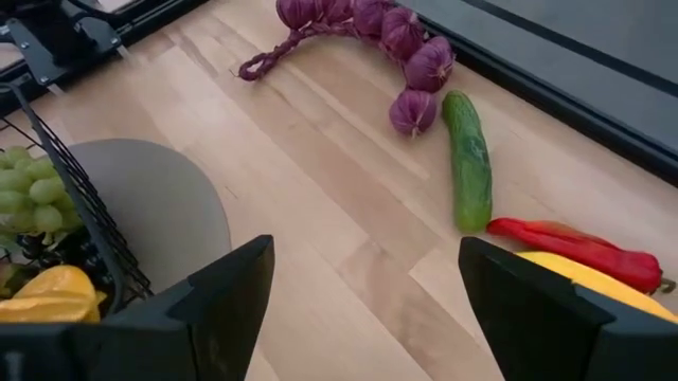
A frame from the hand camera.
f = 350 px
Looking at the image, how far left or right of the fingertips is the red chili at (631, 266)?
22.0 cm right

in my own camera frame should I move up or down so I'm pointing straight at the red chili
down

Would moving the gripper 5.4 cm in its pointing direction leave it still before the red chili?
yep

